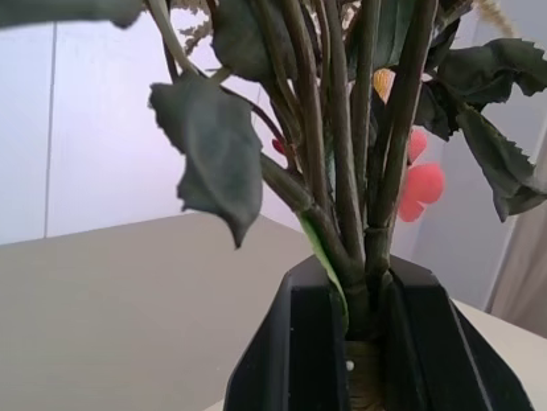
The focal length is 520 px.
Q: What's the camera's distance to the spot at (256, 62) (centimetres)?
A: 8.3 centimetres
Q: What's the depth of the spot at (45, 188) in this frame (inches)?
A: 26.6 inches
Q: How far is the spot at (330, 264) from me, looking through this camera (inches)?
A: 3.3 inches
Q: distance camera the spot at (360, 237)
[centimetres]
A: 8.5 centimetres
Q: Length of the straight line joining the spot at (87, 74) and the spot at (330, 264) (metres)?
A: 0.662 metres
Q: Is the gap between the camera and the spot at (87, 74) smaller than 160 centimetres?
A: Yes
